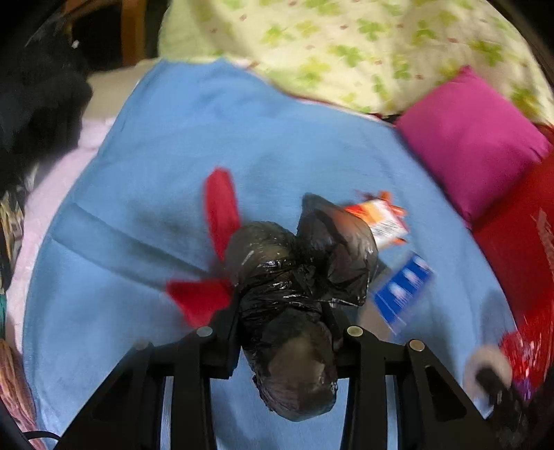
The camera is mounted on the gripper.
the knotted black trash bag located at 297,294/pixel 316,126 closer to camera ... The knotted black trash bag located at 297,294
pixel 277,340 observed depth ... 2.8 inches
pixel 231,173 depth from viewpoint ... 10.5 inches
